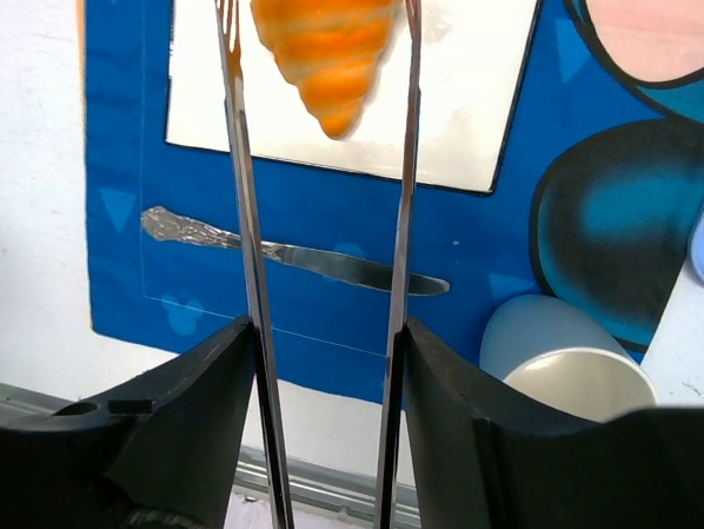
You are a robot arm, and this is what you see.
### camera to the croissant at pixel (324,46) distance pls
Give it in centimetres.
24.6 cm

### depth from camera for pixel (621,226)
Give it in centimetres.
29.3 cm

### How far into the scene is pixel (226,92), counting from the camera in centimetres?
29.2 cm

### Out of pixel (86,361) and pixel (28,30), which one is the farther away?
pixel (86,361)

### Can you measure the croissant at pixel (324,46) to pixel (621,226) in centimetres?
21.2 cm

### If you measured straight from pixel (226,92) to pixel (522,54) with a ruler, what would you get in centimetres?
17.8 cm

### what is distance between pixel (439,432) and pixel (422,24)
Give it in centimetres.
24.7 cm

